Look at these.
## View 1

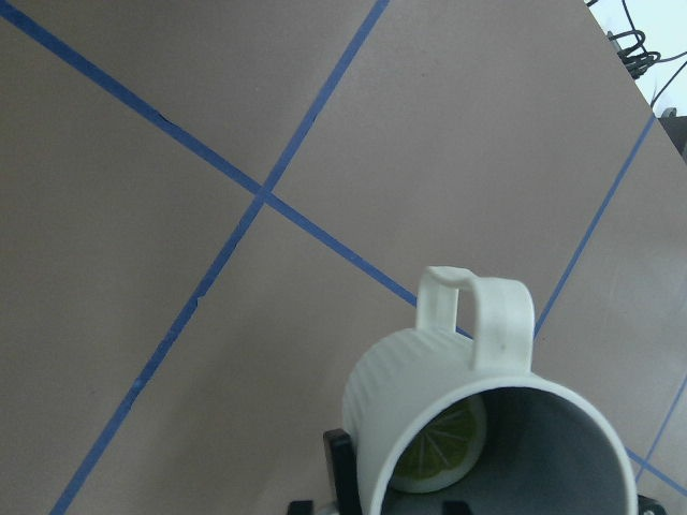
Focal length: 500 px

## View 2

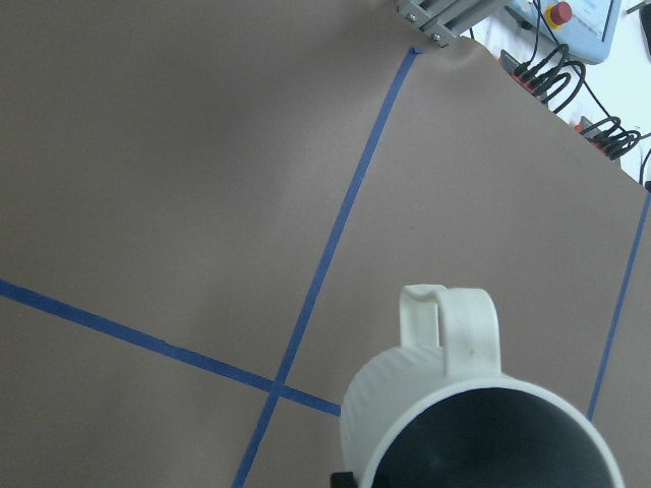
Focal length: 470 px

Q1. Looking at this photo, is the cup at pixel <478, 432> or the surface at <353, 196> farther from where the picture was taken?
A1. surface at <353, 196>

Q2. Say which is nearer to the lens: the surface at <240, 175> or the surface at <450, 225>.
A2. surface at <240, 175>

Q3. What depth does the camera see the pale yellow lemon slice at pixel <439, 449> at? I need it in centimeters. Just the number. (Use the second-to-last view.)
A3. 24.4

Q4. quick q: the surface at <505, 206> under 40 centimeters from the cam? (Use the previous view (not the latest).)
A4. No

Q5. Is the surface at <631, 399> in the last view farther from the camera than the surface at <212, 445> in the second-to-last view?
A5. Yes

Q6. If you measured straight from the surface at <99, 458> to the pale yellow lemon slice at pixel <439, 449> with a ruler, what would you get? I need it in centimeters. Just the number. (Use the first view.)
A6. 29.2

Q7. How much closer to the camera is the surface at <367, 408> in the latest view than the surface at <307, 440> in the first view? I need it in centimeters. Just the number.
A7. 31.3

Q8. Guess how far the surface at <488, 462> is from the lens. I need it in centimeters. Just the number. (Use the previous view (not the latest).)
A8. 24.3

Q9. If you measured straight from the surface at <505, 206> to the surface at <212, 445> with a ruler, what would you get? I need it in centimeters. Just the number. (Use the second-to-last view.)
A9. 39.5

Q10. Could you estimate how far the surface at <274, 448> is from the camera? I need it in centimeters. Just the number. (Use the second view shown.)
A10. 39.9

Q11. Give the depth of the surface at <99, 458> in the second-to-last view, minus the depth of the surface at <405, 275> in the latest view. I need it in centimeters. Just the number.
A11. -6.7

